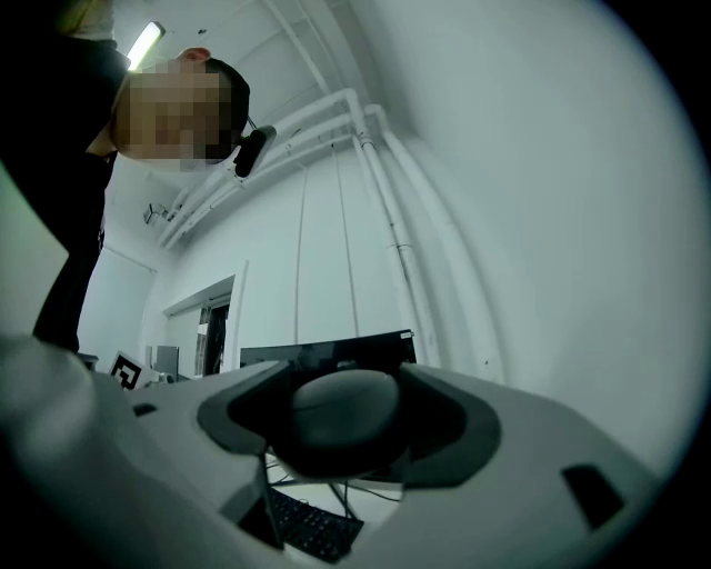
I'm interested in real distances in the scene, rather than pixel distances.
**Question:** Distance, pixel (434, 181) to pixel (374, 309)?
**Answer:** Roughly 773 millimetres.

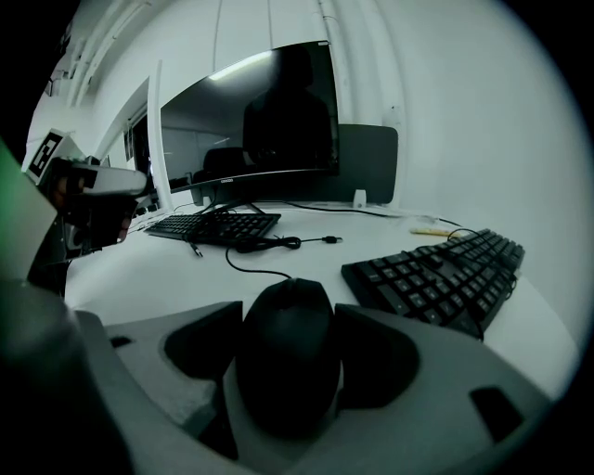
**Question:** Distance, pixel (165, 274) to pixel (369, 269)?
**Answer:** Roughly 280 millimetres.

